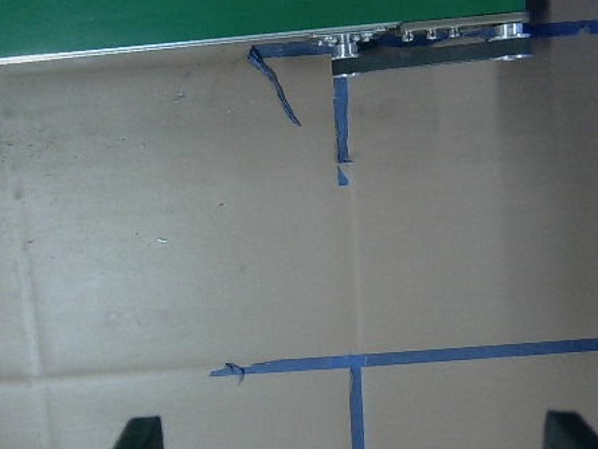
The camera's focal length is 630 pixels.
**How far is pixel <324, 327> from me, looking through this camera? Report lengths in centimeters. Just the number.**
48.6

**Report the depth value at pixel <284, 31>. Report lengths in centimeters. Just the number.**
37.5

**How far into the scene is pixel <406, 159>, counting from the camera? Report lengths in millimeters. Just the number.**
461

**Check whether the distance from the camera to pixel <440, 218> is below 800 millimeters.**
yep

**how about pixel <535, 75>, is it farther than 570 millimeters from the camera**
nope

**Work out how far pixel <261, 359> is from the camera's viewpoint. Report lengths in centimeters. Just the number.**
49.0

